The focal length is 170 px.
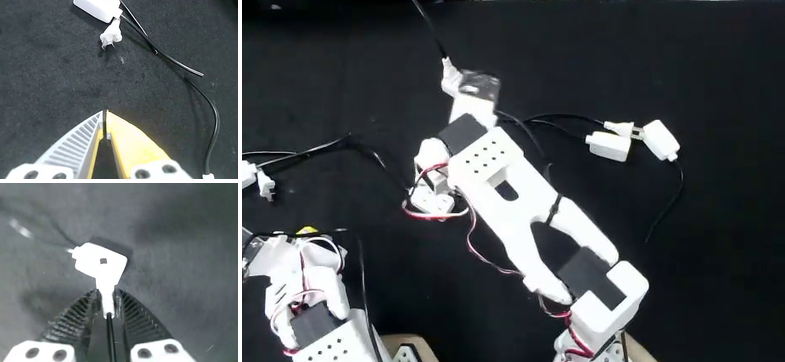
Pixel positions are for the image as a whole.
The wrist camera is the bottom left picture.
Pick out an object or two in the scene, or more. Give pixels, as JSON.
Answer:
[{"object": "white plastic plug", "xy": [107, 282]}]

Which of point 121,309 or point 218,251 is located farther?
point 218,251

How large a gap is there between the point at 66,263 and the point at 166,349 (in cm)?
16.3

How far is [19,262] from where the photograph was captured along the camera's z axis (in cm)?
22.4

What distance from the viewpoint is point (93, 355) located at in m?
0.255

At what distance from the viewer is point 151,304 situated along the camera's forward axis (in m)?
0.203

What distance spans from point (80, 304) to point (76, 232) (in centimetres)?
10.7

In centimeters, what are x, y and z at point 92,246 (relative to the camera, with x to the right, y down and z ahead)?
(-2.7, -2.6, 18.4)

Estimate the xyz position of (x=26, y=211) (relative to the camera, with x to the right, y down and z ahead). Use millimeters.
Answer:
(-104, -68, 196)

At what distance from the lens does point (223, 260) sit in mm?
168

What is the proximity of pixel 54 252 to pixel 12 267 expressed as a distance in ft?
0.239

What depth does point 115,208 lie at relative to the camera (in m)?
0.173

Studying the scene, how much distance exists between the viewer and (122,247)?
186mm

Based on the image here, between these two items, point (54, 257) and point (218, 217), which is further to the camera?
point (54, 257)

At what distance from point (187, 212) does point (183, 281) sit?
0.071 meters

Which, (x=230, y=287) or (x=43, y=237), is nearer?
(x=230, y=287)

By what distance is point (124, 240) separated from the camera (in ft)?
0.600

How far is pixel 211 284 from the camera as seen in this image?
17.9cm
